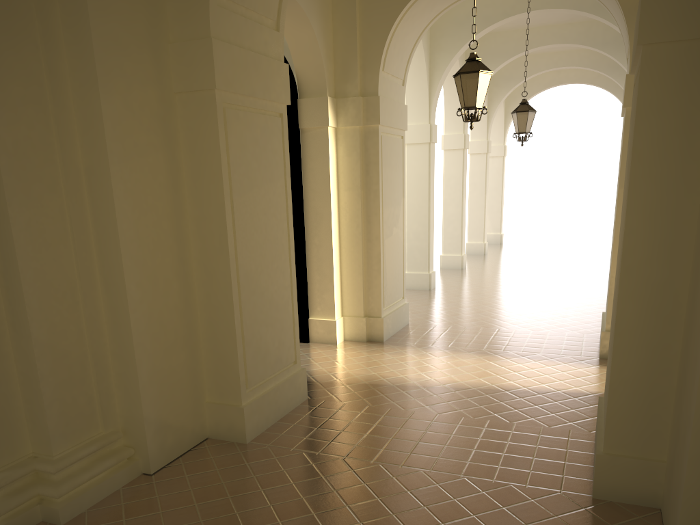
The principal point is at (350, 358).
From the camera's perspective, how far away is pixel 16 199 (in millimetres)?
4657

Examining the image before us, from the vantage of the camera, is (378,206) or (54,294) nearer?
(54,294)

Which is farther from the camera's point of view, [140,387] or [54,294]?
[140,387]

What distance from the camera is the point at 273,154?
262 inches

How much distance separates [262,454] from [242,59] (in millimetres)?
3966

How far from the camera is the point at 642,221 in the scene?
4.54 m

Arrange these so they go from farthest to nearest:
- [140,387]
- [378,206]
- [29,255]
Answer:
[378,206]
[140,387]
[29,255]

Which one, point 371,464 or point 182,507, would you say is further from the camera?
point 371,464

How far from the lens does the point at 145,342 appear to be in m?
5.64

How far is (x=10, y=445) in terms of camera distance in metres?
5.08

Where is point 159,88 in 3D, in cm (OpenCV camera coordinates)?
(-176, -249, 554)

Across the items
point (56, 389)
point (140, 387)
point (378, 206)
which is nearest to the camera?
point (56, 389)

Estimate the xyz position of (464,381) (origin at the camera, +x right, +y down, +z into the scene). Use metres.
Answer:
(1.60, 0.32, 8.34)

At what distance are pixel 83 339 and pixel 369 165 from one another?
598cm

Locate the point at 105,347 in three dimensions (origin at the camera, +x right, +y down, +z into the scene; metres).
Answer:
(-2.28, -0.10, 5.59)

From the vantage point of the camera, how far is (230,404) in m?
6.52

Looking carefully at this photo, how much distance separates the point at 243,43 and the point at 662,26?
378 centimetres

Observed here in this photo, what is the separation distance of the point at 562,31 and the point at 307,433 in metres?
14.7

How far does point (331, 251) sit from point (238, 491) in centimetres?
547

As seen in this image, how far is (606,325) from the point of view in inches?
357

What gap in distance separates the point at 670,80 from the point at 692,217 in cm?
98

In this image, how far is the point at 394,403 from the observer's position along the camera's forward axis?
7575mm

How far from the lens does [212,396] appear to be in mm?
6587
